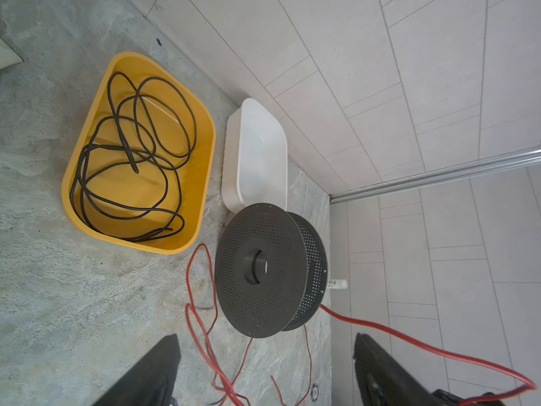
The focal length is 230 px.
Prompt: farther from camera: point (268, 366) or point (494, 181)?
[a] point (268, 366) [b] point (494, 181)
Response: b

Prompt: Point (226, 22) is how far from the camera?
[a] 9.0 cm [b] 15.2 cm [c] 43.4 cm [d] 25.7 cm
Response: c

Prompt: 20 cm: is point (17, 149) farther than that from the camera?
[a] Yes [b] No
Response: a

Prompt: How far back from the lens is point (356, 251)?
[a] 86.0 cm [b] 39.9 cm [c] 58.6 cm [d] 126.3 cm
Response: a

